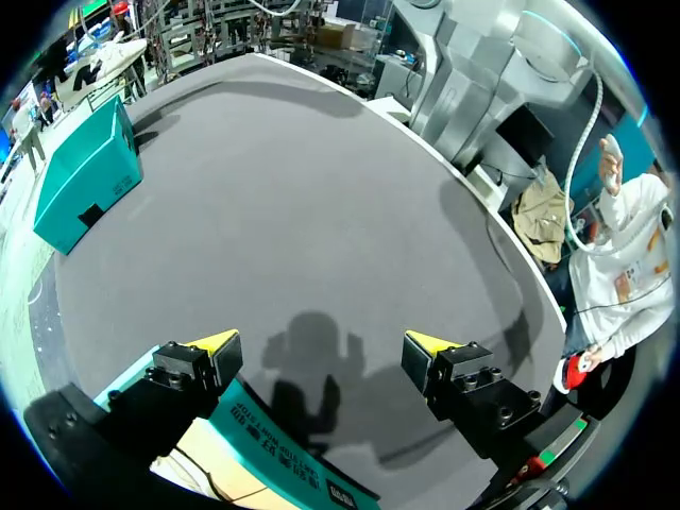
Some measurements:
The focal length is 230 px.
**Question:** How far from the camera would you say the spot at column 362, row 312 is? Reply in plain English.
**Answer:** Around 31.8cm.

**Question:** Verify: the spot at column 176, row 147 has smaller depth from the camera than the spot at column 374, row 395. (yes/no)
**Answer:** no

**Question:** At what distance from the camera does the spot at column 236, row 251 appear? Reply in plain English.
**Answer:** Depth: 32.5cm.

**Question:** Does the spot at column 159, row 257 lie beyond 20cm of the camera? (yes/no)
**Answer:** yes

**Question:** Please tell me the depth of the spot at column 156, row 283 as seen from the camera. Reply in plain English.
**Answer:** Close to 28.0cm.

